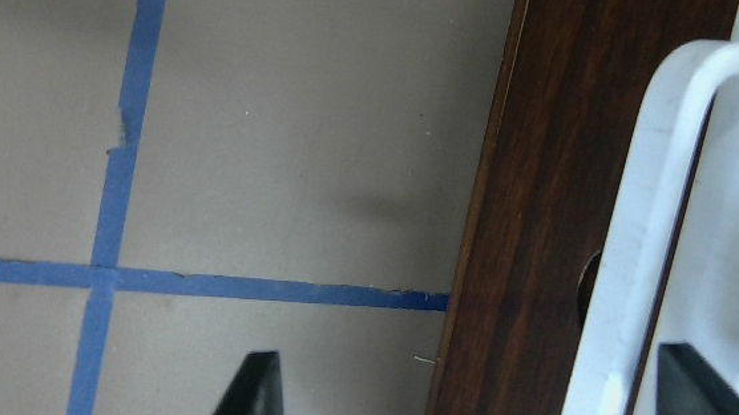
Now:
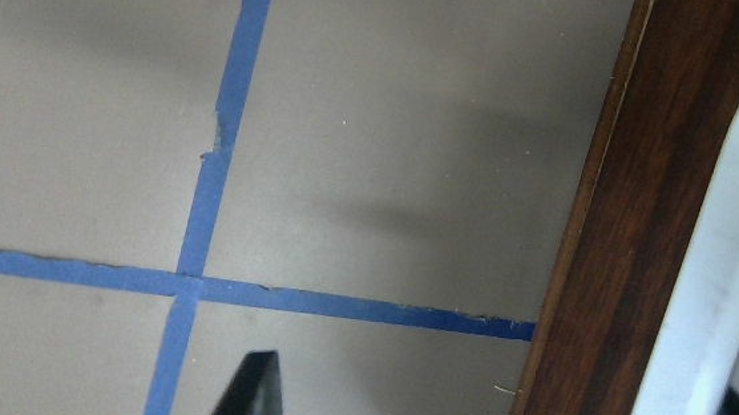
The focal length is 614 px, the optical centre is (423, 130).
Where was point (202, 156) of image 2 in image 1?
[108, 151]
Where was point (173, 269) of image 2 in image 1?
[87, 261]
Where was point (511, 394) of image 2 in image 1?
[431, 363]
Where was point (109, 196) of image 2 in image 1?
[18, 194]
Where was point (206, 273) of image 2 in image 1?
[120, 264]
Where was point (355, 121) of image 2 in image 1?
[258, 111]
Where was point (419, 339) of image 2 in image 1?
[337, 316]
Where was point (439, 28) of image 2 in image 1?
[332, 20]
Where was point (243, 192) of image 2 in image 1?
[152, 184]
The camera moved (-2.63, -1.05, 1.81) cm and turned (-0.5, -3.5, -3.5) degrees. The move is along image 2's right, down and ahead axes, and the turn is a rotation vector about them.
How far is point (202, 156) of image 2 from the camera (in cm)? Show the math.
Same point in image 1: (108, 151)
Lens distortion: small
Corrected for the turn = (108, 151) rotated by (0.5, 3.5, 3.5) degrees = (154, 128)
Shift in x = 154 - 202 = -48 px
Pixels from centre = 154 - 423 = -269 px
Depth = (focal length * move right - pixels from centre * move ahead) / shift = (614 * (-2.63) - (-269) * 1.81) / (-48) = (-1614.82 - (-486.89)) / (-48) = -1127.93 / (-48) = 23.5 cm
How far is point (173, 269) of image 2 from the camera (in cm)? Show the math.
Same point in image 1: (87, 261)
Lens distortion: small
Corrected for the turn = (87, 261) rotated by (0.5, 3.5, 3.5) degrees = (128, 233)
Shift in x = 128 - 173 = -45 px
Pixels from centre = 128 - 423 = -295 px
Depth = (focal length * move right - pixels from centre * move ahead) / shift = (614 * (-2.63) - (-295) * 1.81) / (-45) = (-1614.82 - (-533.95)) / (-45) = -1080.87 / (-45) = 24.0 cm
